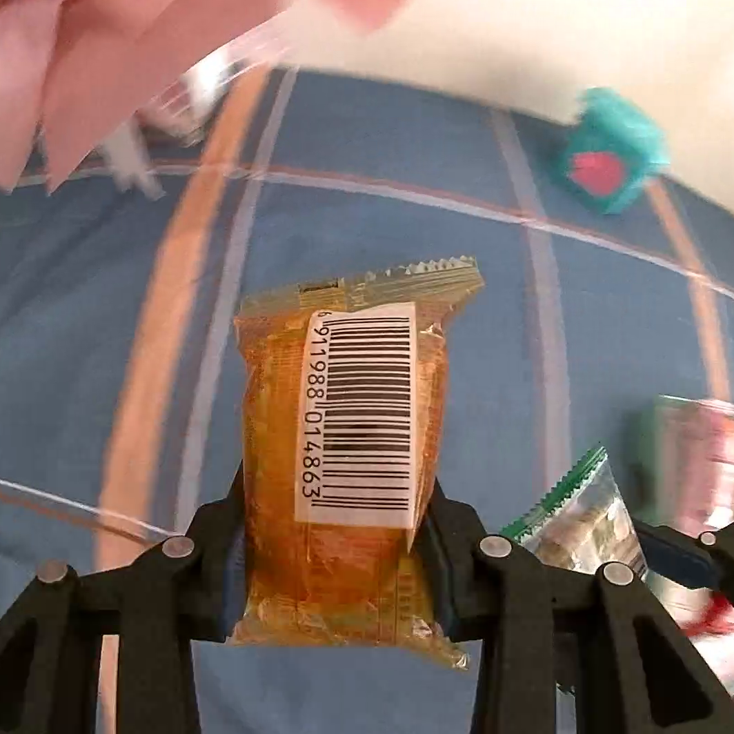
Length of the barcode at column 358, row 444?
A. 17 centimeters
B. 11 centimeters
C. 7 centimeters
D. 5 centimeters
D
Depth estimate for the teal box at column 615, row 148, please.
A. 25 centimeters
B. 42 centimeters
A
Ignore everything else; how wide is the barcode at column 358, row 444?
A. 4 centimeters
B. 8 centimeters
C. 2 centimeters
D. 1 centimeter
C
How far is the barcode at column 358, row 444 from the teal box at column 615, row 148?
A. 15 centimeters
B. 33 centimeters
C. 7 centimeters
B
